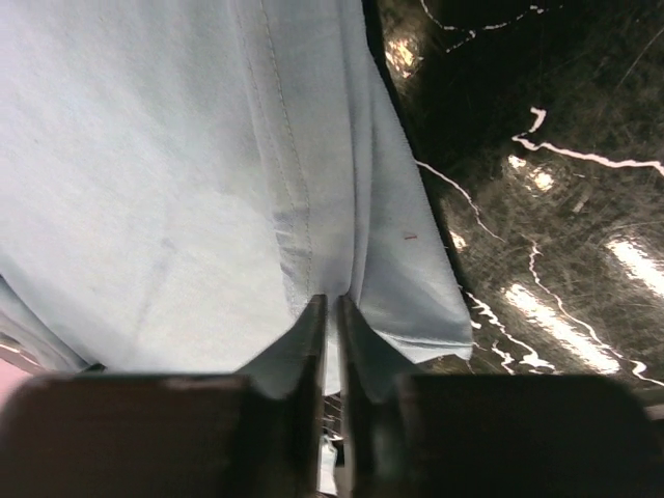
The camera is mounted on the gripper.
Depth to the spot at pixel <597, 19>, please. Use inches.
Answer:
Close to 3.3 inches.
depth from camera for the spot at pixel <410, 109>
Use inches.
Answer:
Maybe 4.4 inches.
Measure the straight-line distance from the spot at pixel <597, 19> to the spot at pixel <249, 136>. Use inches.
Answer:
I get 3.9 inches.
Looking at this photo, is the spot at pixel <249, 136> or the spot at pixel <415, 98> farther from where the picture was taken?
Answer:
That would be the spot at pixel <249, 136>.
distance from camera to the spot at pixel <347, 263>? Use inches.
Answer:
Depth: 5.9 inches.
